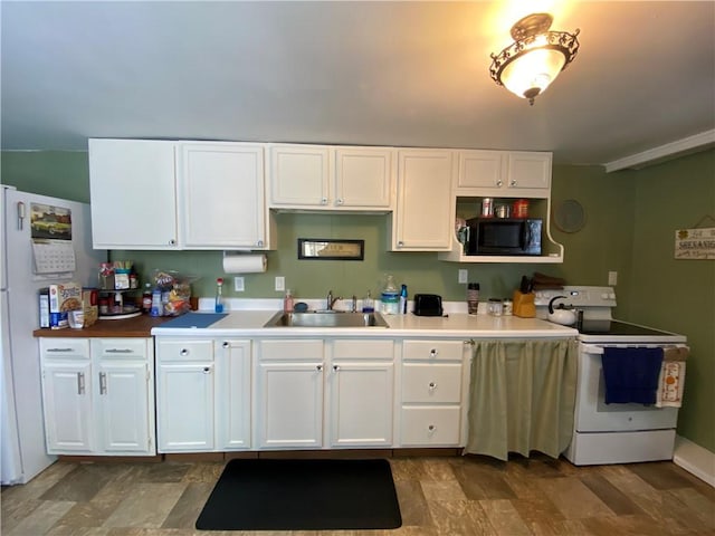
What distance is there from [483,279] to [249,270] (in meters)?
1.97

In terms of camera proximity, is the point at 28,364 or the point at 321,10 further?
the point at 28,364

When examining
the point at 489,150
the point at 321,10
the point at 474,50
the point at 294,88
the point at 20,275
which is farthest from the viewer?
the point at 489,150

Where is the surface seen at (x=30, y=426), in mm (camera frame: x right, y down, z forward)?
(-1991, 963, 1866)

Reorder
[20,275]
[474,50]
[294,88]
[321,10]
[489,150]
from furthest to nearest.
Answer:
[489,150] → [20,275] → [294,88] → [474,50] → [321,10]

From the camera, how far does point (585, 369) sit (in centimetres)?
202

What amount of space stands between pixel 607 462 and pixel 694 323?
47.4 inches

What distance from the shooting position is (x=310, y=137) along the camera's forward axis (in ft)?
7.08

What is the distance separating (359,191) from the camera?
88.4 inches

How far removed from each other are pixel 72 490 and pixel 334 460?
5.08ft

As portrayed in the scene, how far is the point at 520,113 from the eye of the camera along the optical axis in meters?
1.74

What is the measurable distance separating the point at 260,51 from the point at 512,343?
214 cm

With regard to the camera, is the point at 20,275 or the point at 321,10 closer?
the point at 321,10

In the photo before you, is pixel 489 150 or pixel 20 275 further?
pixel 489 150

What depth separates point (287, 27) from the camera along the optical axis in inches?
43.5

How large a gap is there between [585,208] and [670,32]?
1.80m

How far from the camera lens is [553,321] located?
235 centimetres

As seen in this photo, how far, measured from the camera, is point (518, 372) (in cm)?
205

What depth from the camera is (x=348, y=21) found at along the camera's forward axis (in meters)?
1.07

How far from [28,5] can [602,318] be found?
371 centimetres

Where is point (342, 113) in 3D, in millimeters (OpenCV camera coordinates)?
(-87, -890, 1762)

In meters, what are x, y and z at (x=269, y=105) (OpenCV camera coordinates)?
(-0.48, -0.89, 1.68)

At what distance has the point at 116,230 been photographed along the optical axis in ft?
7.09
